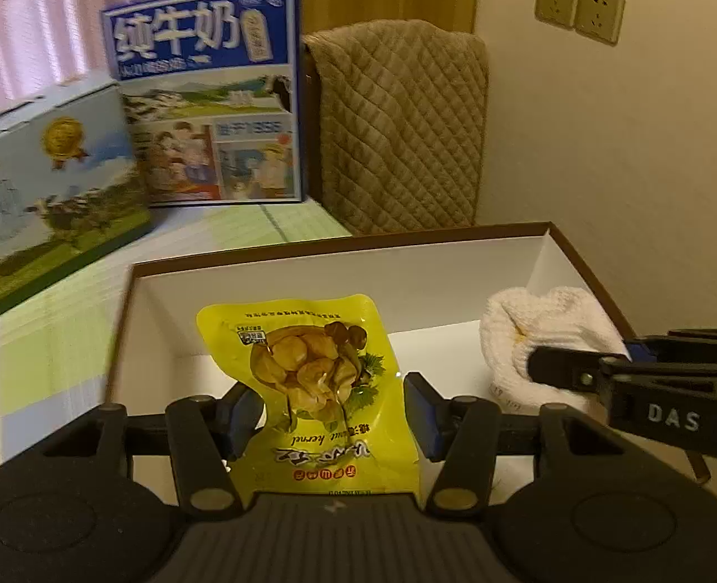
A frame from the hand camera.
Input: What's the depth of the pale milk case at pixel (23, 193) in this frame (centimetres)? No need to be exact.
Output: That's 32 centimetres.
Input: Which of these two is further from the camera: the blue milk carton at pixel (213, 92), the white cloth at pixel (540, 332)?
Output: The blue milk carton sits farther back.
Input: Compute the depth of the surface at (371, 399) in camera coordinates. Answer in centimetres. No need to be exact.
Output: Around 15 centimetres.
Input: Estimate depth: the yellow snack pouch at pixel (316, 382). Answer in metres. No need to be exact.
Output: Roughly 0.15 metres from the viewpoint.
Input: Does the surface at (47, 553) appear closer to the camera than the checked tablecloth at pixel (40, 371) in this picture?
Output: Yes.
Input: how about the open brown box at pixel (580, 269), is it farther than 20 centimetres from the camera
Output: Yes.
